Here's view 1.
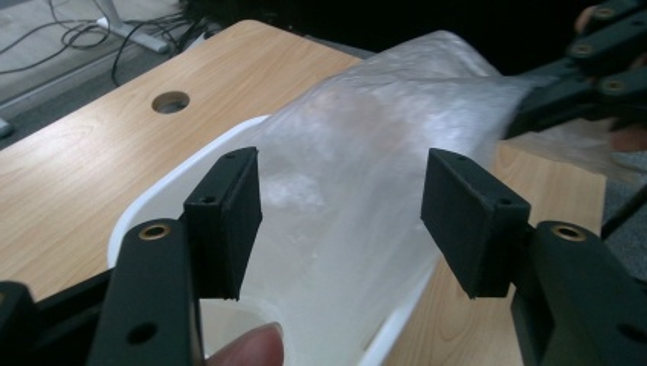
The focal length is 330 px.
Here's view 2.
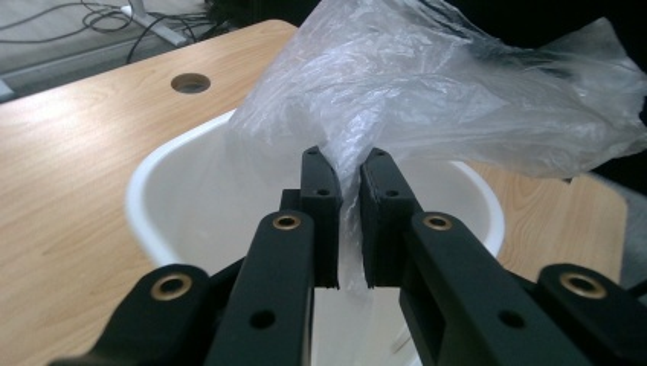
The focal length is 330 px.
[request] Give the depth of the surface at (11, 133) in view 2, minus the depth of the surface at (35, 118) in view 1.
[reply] -1007 millimetres
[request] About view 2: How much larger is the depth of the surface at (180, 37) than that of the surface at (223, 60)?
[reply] 1180 millimetres
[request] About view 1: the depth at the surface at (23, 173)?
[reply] 357 millimetres
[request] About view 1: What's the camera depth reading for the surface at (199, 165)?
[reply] 170 millimetres
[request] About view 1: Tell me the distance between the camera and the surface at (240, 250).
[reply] 91 millimetres
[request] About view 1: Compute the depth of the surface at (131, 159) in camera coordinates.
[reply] 376 millimetres
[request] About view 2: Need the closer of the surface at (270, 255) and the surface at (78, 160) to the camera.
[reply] the surface at (270, 255)
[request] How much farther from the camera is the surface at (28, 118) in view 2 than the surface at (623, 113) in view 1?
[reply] 204 millimetres
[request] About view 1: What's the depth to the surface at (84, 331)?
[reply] 66 millimetres
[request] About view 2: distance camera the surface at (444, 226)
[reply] 74 millimetres
